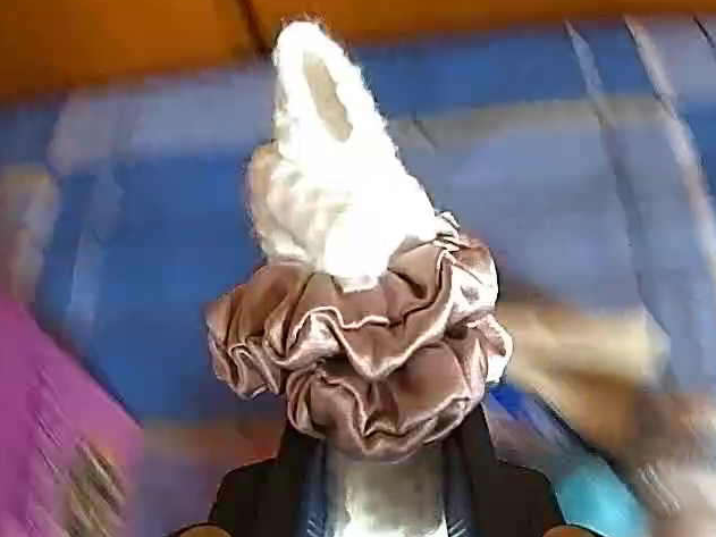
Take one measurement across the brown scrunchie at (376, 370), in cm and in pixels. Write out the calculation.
Actual span ≈ 4.4 cm
Opposite edges: (231, 388), (495, 318)
Apparent span = √((495 − 231)² + (388 − 318)²) = 273 px
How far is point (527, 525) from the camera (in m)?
0.08
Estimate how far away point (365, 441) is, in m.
0.10
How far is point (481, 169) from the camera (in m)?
0.35
